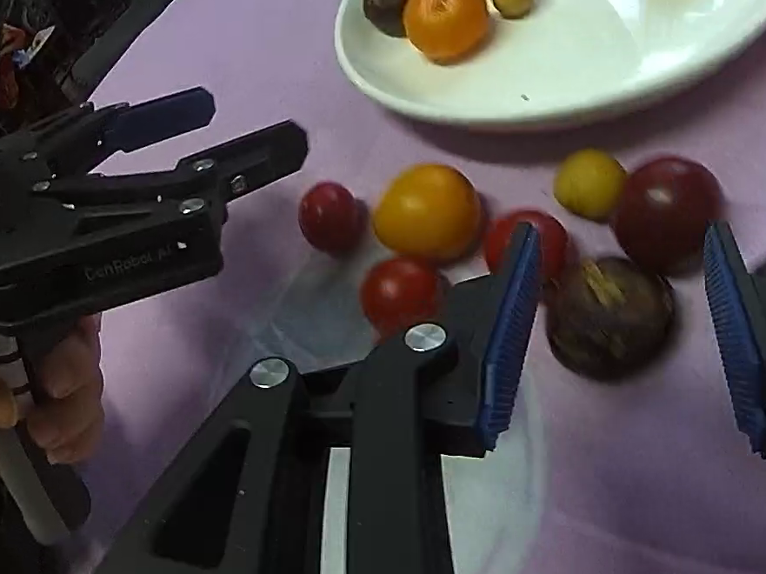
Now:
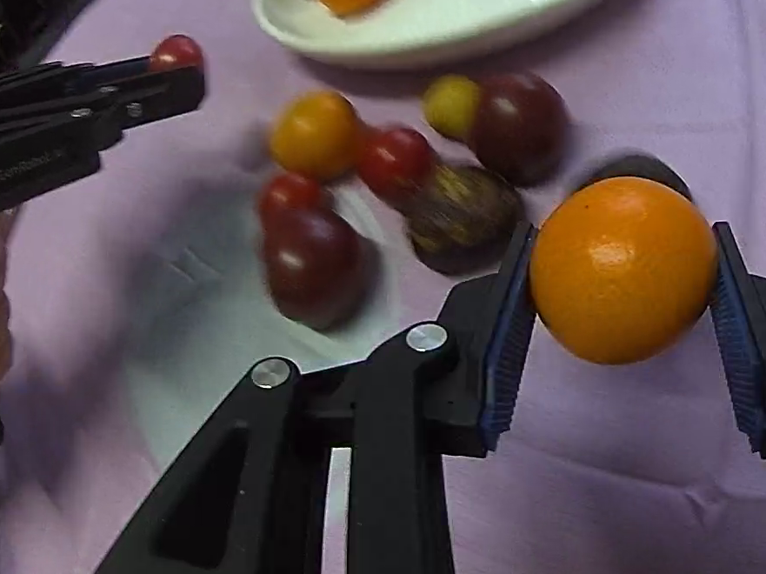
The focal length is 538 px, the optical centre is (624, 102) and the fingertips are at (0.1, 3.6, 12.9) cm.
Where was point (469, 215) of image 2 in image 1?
[626, 325]
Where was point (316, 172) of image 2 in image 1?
[429, 257]
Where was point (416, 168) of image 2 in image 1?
[554, 262]
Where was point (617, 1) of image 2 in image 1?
[753, 55]
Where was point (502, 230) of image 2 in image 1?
[660, 341]
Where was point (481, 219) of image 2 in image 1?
[640, 329]
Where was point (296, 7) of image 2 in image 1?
[384, 50]
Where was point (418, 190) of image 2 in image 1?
[560, 289]
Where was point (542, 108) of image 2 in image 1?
[698, 195]
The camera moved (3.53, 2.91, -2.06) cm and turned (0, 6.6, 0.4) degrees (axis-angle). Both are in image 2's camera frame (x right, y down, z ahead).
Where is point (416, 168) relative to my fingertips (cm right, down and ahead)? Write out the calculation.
Same point in image 1: (554, 262)
Lens distortion: small
With the camera's turn undone = (554, 262) rotated by (0, -6.6, -0.4) degrees = (491, 266)
Parallax in y = 266 - 168 = 98 px
Pixels from centre = 266 - 102 = 164 px
Depth = (focal length * move down - pixels from centre * move ahead) / parallax = (538 * 2.91 - 164 * (-2.06)) / 98 = (1565.58 - (-337.84)) / 98 = 1903.42 / 98 = 19.4 cm
Right of the camera ~ -8.0 cm
Down from the camera ~ 2.5 cm
From the fingertips = (right, down, depth) - fingertips = (-8.0, 2.5, 19.4) - (0.1, 3.6, 12.9) = (-8.1, -1.1, 6.5) cm
If I closed now, would that point be between the fingertips? no
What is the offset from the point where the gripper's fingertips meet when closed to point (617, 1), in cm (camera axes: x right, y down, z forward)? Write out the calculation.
Same point in image 1: (753, 55)
Lens distortion: small
With the camera's turn undone = (753, 55) rotated by (0, -6.6, -0.4) degrees = (689, 55)
Parallax in x = 689 - 617 = 72 px
Pixels from centre = 689 - 624 = 65 px
Depth = (focal length * move right - pixels from centre * move ahead) / parallax = (538 * 3.53 - 65 * (-2.06)) / 72 = (1899.14 - (-133.9)) / 72 = 2033.04 / 72 = 28.2 cm
Right of the camera = (x - centre x) * depth / focal length = (617 - 624) * 28.2 / 538 = -0.4 cm
Down from the camera = (y - centre y) * depth / focal length = (1 - 102) * 28.2 / 538 = -5.3 cm
From the fingertips = (right, down, depth) - fingertips = (-0.4, -5.3, 28.2) - (0.1, 3.6, 12.9) = (-0.5, -8.9, 15.3) cm
If I closed now, would that point be between the fingertips? no
